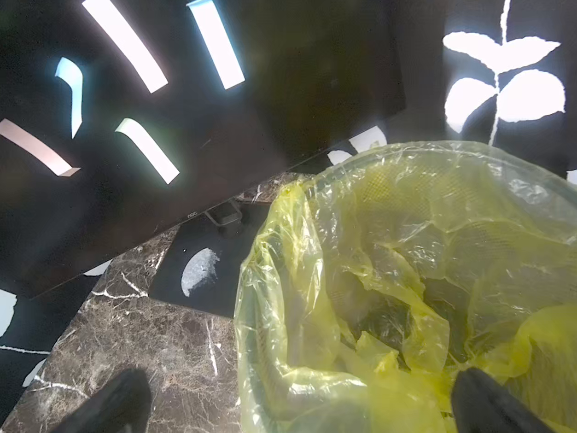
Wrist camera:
(1) How far must the fingertips go to be at the yellow bag seen at column 575, row 194? Roughly is fine.
Solution: Something like 8 inches.
